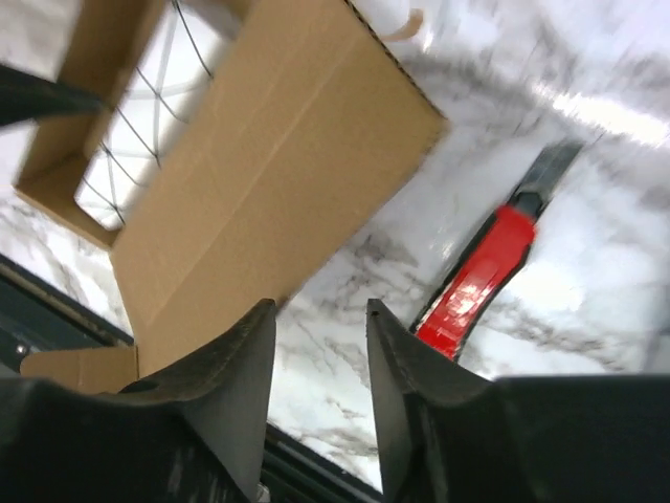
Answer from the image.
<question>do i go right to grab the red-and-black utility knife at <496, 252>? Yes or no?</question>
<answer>yes</answer>
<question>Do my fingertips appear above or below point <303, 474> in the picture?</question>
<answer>above</answer>
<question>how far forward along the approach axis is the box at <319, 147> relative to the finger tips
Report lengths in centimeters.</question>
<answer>roughly 5.7 centimeters</answer>
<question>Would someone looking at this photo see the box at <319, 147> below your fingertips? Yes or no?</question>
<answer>no</answer>
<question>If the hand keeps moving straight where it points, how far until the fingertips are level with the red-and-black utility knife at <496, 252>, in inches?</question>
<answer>roughly 3.0 inches</answer>
